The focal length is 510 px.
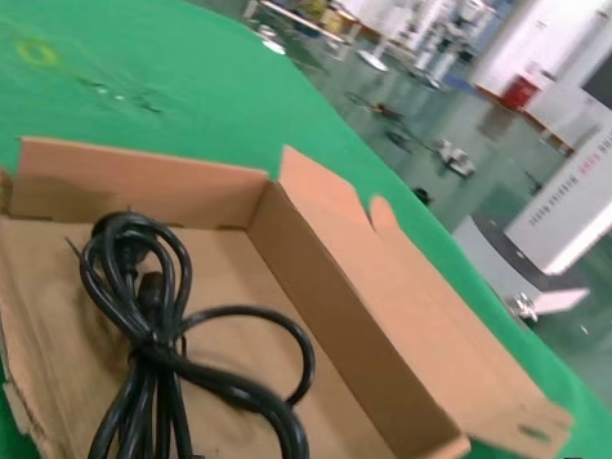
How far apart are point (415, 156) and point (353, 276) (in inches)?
135.01

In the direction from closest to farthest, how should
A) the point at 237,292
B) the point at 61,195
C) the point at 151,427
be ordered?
the point at 151,427 < the point at 61,195 < the point at 237,292

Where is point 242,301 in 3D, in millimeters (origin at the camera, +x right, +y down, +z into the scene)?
(-44, 51, 358)

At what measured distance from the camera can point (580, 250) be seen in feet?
7.367

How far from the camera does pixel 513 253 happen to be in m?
2.251

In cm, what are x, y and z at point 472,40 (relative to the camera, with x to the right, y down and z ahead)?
(194.7, -220.6, 588.3)

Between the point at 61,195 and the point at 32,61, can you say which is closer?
the point at 61,195

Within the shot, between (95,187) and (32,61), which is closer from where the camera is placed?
(95,187)

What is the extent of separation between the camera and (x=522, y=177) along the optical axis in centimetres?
492.6

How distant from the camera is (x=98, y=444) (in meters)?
0.194

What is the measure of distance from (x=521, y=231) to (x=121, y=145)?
2210 millimetres

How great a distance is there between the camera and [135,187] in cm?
34.3

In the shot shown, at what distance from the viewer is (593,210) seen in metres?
2.091

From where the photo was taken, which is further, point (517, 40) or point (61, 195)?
point (517, 40)

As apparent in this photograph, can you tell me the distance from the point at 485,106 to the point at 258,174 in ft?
22.940

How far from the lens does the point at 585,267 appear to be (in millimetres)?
3716

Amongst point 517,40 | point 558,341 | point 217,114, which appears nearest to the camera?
point 217,114

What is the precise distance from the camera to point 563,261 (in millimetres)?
2250

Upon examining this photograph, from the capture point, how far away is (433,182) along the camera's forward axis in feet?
11.250

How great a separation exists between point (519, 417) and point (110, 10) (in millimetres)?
633

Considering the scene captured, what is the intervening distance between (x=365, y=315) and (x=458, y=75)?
6634 mm

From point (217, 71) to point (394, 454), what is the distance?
1.721ft

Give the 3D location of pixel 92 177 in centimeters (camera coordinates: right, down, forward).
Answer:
(-13.0, -3.1, 32.1)
